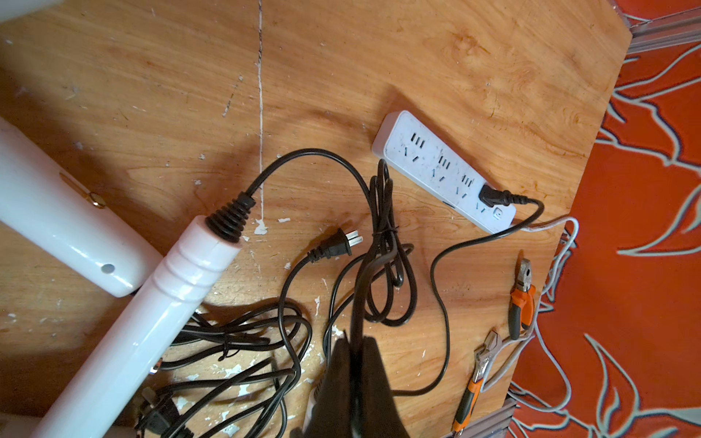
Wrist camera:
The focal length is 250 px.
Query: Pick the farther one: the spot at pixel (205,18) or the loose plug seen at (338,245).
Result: the loose plug seen at (338,245)
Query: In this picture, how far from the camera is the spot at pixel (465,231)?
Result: about 13.3 inches
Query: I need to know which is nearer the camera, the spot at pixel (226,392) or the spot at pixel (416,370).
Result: the spot at pixel (226,392)
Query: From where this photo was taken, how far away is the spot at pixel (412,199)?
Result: about 11.1 inches
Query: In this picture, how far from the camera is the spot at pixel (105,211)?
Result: about 5.8 inches
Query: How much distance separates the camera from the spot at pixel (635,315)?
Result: about 17.0 inches
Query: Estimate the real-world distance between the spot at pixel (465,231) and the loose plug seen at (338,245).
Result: about 7.9 inches
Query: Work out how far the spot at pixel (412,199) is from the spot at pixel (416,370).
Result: about 9.8 inches
